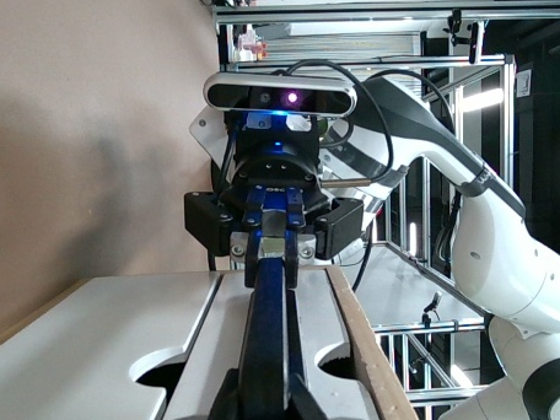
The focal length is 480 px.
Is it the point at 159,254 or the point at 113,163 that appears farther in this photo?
the point at 159,254

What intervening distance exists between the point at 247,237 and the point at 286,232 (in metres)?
0.027

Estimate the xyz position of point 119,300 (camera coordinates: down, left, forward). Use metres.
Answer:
(0.060, 0.106, 0.319)

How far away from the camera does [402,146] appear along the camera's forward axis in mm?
531

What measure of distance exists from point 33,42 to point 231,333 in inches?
9.57

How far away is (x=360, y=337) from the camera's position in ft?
0.778

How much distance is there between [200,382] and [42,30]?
0.922 feet

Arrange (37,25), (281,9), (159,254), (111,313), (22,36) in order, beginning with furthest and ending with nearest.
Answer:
(281,9)
(159,254)
(37,25)
(22,36)
(111,313)

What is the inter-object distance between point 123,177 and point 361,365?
1.209ft

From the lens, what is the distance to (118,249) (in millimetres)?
477

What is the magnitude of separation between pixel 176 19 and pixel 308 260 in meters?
0.653

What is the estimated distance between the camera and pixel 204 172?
3.369 ft

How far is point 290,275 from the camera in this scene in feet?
0.823

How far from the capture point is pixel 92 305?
0.310m

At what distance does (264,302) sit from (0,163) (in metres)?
0.195

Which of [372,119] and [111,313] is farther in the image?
[372,119]

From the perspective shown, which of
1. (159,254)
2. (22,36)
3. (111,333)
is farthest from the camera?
(159,254)

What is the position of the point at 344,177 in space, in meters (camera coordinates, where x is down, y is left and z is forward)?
(-0.036, -0.072, 0.529)

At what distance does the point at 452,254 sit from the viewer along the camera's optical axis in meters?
0.618

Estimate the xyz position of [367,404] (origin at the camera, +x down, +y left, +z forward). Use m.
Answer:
(0.073, -0.033, 0.177)

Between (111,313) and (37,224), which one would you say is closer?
(111,313)

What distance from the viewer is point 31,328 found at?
273mm

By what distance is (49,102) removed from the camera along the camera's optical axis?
350mm
